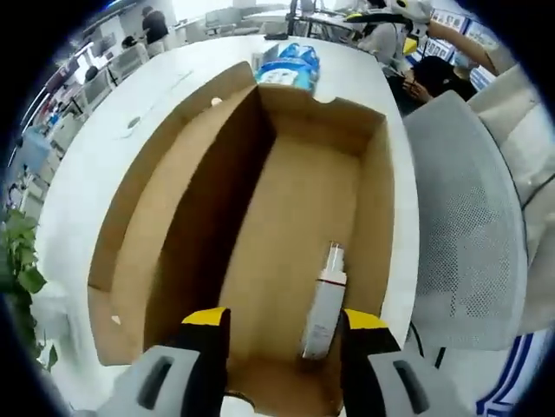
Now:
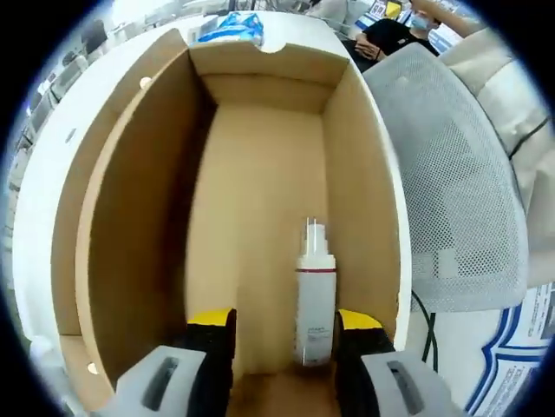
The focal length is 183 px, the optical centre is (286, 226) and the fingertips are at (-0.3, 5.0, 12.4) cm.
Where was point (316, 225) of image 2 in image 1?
[338, 248]
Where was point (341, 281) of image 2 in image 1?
[347, 295]
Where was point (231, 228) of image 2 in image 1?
[273, 240]
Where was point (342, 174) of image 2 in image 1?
[366, 211]
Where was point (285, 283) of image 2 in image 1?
[306, 290]
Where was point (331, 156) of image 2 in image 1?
[361, 195]
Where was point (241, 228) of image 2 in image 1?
[281, 242]
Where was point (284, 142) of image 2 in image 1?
[326, 177]
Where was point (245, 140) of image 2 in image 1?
[296, 170]
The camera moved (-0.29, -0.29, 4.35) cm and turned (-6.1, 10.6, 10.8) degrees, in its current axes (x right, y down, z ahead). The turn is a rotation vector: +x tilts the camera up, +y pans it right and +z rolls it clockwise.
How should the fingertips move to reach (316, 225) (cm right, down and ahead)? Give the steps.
In image 1: (338, 248)
Lens distortion: too large to triangulate
Depth ~ 13.9 cm
Right of the camera = (x - centre x) * depth / focal length = (316 - 286) * 13.9 / 183 = 2.3 cm
Down from the camera = (y - centre y) * depth / focal length = (225 - 226) * 13.9 / 183 = -0.1 cm
Offset = (right, down, depth) - fingertips = (2.3, -0.1, 13.9) - (-0.3, 5.0, 12.4) = (2.6, -5.1, 1.5) cm
Would closing now pinch that exact spot? no
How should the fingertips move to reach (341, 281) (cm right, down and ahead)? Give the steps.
In image 1: (347, 295)
Lens distortion: too large to triangulate
Depth ~ 13.1 cm
Right of the camera ~ 4.2 cm
Down from the camera ~ 4.2 cm
Offset = (right, down, depth) - fingertips = (4.2, 4.2, 13.1) - (-0.3, 5.0, 12.4) = (4.5, -0.8, 0.7) cm
Would closing now pinch that exact spot? maybe
